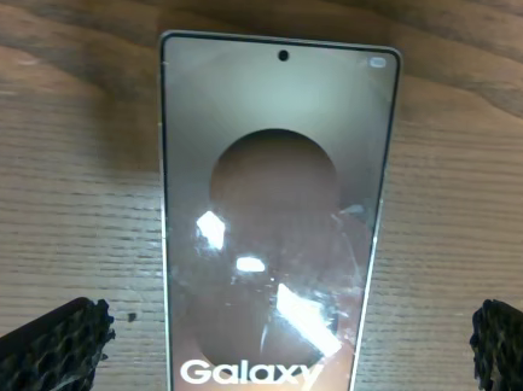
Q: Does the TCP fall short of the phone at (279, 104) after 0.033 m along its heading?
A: yes
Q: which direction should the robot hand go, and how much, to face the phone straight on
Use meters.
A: left by 0.00 m, up by 0.04 m
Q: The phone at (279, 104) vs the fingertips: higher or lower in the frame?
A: higher
